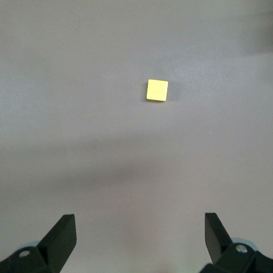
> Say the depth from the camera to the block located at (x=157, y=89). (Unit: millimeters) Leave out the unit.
561
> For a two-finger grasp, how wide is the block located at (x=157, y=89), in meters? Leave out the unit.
0.054
